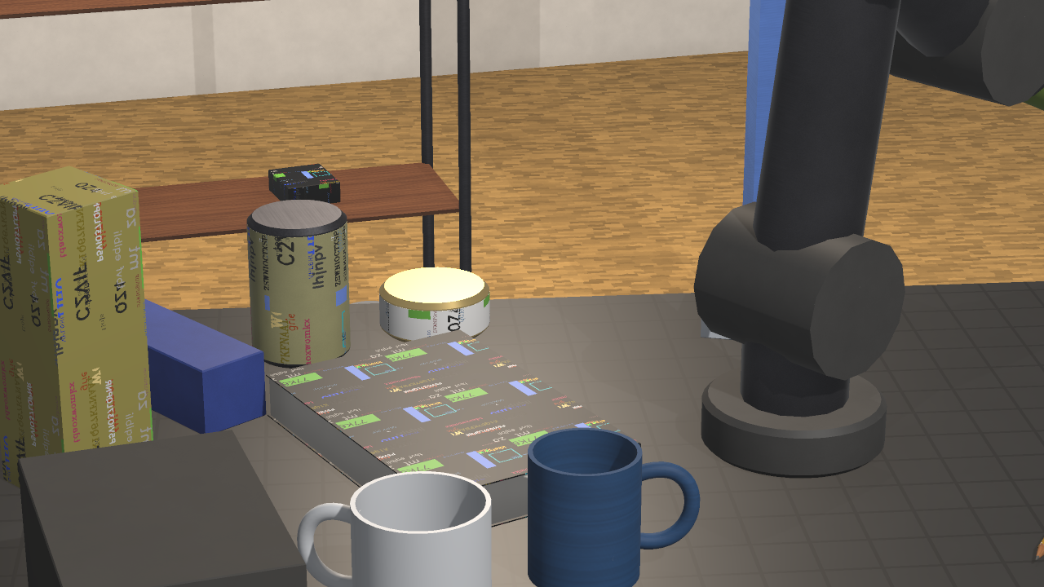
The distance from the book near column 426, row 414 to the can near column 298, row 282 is 0.6 feet.
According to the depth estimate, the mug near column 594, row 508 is 4.7 feet from the camera.
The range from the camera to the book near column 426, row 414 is 5.3 feet.
